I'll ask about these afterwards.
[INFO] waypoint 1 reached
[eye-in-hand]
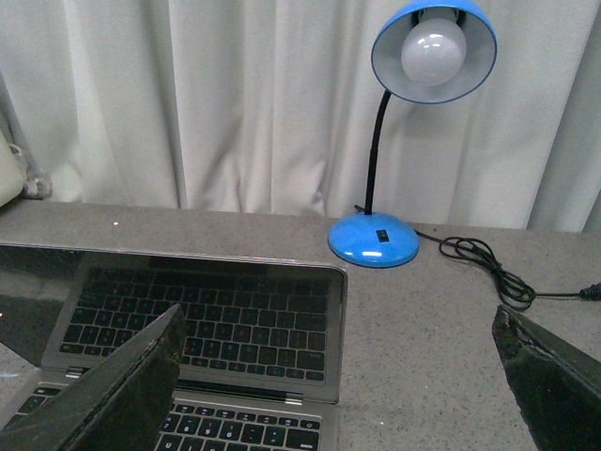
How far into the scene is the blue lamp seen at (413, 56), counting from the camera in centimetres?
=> 36.6 cm.
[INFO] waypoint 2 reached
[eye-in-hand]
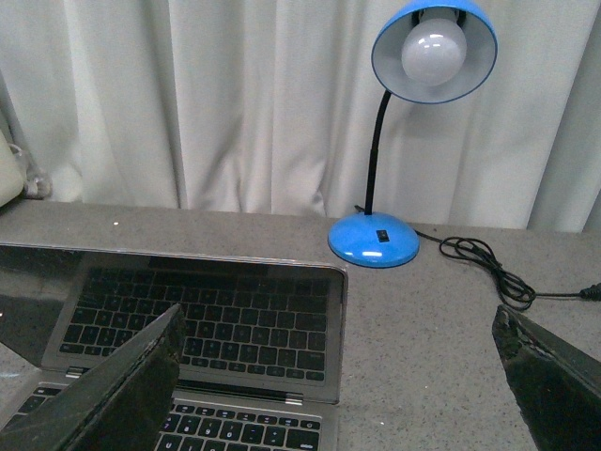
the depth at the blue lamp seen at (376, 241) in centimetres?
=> Somewhere near 55.9 cm.
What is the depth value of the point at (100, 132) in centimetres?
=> Looks like 63.4 cm.
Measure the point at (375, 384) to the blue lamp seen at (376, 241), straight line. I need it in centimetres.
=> ~23.3 cm
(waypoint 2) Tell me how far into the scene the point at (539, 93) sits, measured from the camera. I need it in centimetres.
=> It's 53.2 cm away.
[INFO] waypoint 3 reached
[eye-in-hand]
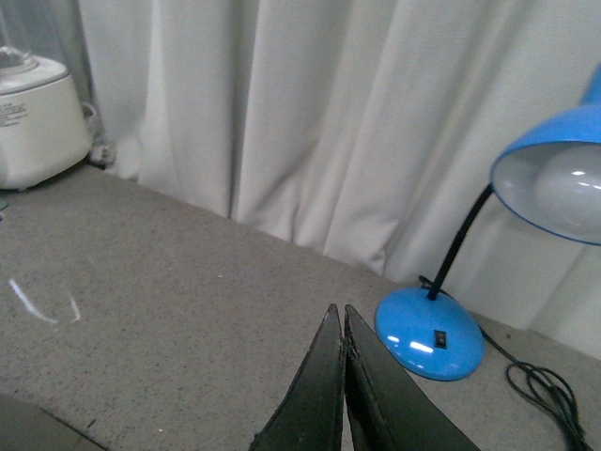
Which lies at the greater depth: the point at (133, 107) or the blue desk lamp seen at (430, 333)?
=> The point at (133, 107), it's more distant.
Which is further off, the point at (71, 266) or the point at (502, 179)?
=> My answer is the point at (71, 266).
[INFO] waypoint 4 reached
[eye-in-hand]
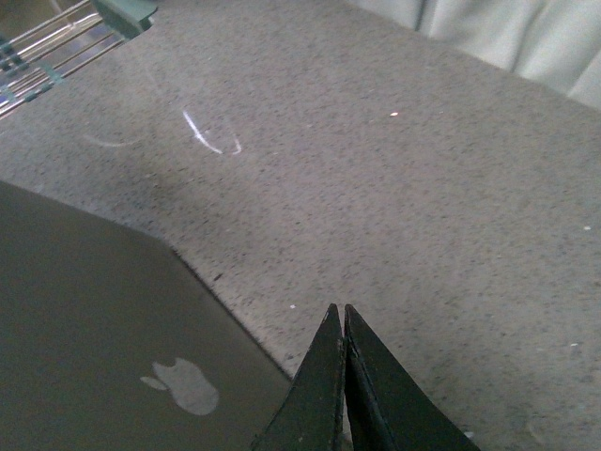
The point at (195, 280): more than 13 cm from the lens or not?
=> yes
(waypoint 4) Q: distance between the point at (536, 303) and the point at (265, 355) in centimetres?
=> Somewhere around 19.4 cm.
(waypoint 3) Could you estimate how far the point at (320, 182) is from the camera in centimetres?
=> The point at (320, 182) sits about 56.5 cm away.
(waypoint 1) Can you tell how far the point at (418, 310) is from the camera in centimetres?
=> Close to 46.7 cm.
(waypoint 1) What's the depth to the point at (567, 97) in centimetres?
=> I'd say 52.7 cm.
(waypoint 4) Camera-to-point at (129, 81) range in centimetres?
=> It's roughly 45.1 cm from the lens.
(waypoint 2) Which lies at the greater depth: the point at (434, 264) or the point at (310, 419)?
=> Looks like the point at (434, 264).
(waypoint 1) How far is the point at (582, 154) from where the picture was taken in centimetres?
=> Somewhere near 57.6 cm.
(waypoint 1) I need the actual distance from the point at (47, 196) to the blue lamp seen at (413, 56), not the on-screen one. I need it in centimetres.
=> roughly 77.1 cm
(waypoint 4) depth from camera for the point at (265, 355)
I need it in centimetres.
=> About 26.0 cm.
